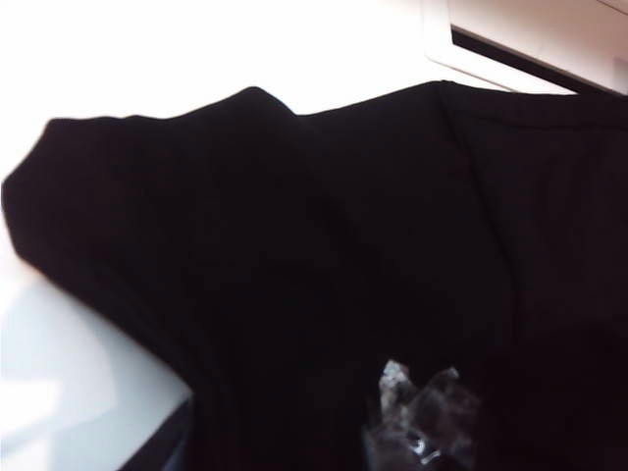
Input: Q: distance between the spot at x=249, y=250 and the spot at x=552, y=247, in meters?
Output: Somewhere around 0.124 m.
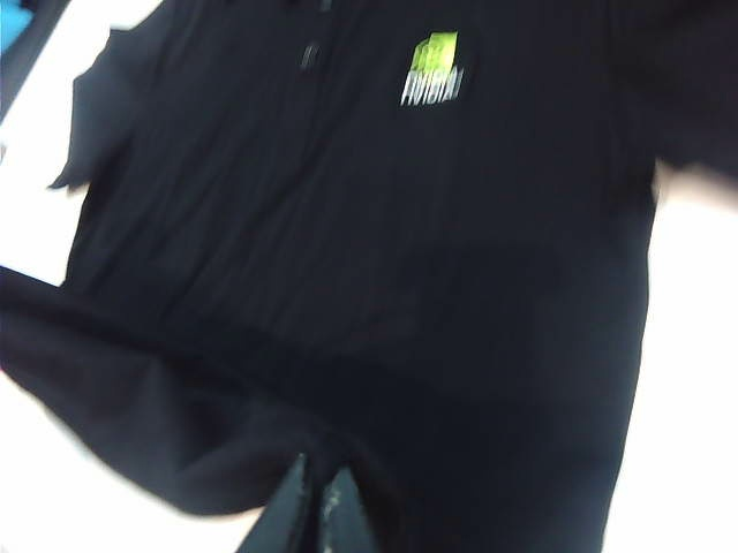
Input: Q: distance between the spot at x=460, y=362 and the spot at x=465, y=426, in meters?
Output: Somewhere around 0.033 m.
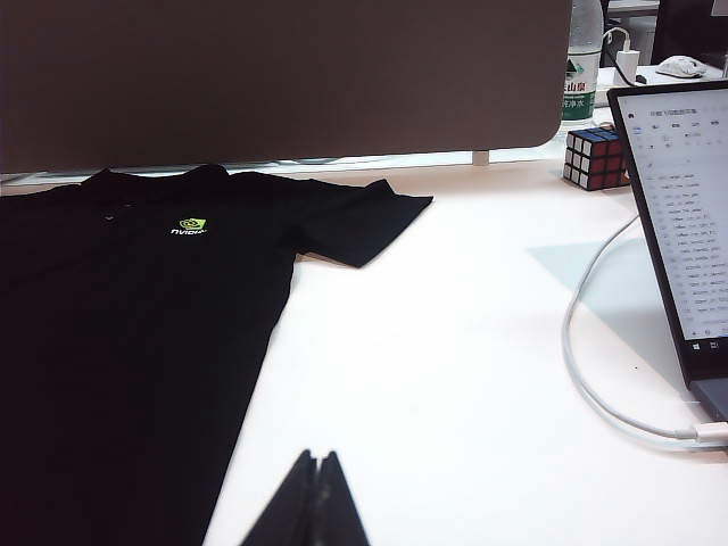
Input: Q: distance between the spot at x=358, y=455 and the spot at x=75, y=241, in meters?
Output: Somewhere around 0.448 m.
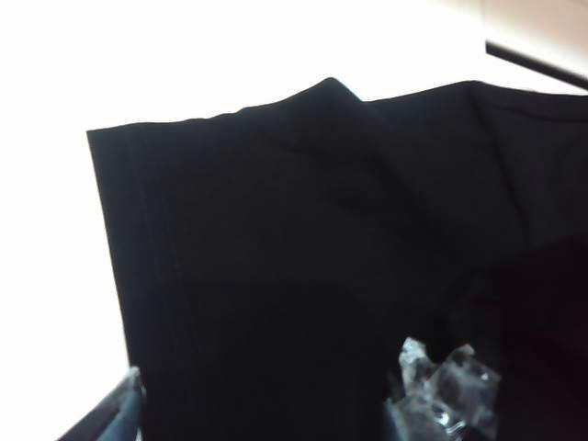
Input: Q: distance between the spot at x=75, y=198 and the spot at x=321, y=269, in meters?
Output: Somewhere around 0.096 m.
